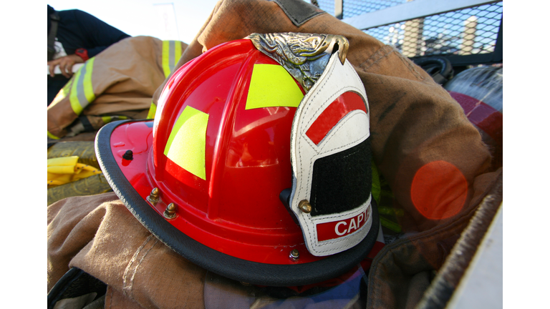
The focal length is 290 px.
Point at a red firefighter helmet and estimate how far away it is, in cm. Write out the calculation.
Position in the image: (243, 172)
Endpoints: (112, 122), (372, 242)
Size in pixels = sqrt((372 - 112)**2 + (242 - 122)**2) = 286 px
True size ~ 24.2 cm
Distance from the camera = focal length * true size / size in pixels = 290 * 24.2 / 286 = 24.5 cm
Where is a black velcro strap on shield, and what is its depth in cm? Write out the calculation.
Position in the image: (341, 180)
Endpoints: (313, 216), (369, 137)
Size in pixels = sqrt((369 - 313)**2 + (216 - 137)**2) = 97 px
True size ~ 7.8 cm
Distance from the camera = focal length * true size / size in pixels = 290 * 7.8 / 97 = 23.3 cm
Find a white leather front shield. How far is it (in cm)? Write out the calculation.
Position in the image: (325, 146)
Endpoints: (326, 254), (332, 54)
Size in pixels = sqrt((332 - 326)**2 + (254 - 54)**2) = 200 px
True size ~ 15.7 cm
Distance from the camera = focal length * true size / size in pixels = 290 * 15.7 / 200 = 22.8 cm
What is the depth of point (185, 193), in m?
0.262
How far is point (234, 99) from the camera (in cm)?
23.7
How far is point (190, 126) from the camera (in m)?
0.249
